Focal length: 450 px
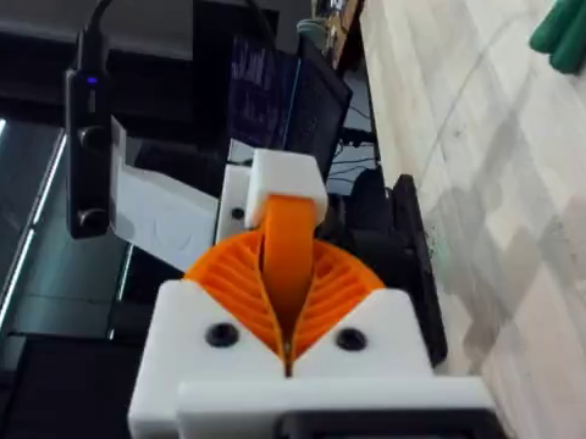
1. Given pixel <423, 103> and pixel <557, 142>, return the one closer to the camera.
Pixel <557, 142> is the nearer one.
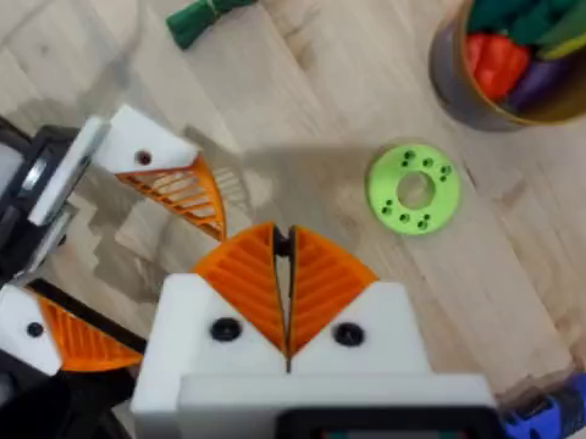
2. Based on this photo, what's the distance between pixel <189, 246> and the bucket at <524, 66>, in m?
It comes to 0.35 metres.
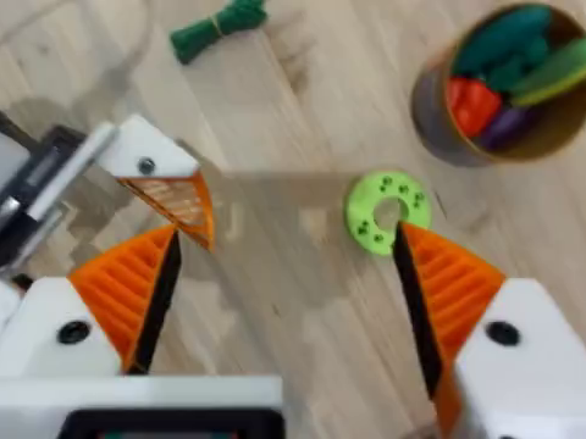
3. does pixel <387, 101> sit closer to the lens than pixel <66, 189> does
No
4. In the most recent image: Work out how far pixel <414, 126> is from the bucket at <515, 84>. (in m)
Roughly 0.10 metres in a straight line.
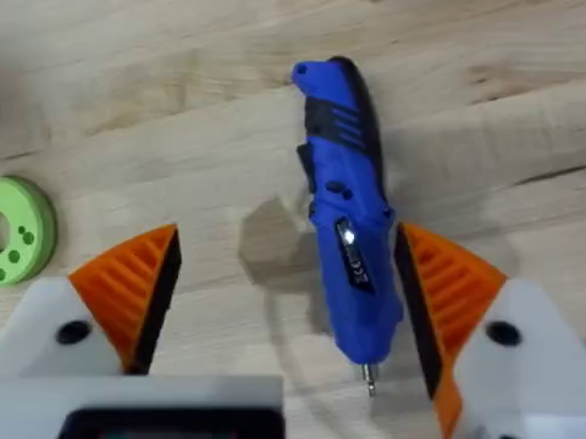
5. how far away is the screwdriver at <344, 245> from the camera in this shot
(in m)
Maybe 0.28 metres.
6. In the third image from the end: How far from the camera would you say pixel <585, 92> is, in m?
Its depth is about 0.38 metres.
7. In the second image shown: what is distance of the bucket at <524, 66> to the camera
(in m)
It's about 0.39 metres away.
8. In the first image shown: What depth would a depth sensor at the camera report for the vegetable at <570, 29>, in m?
That's 0.25 metres.
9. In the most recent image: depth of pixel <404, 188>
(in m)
Depth: 0.32 metres.
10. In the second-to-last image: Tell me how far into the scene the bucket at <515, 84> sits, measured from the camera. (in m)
Looks like 0.41 metres.
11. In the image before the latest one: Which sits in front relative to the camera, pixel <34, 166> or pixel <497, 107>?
Pixel <34, 166> is in front.
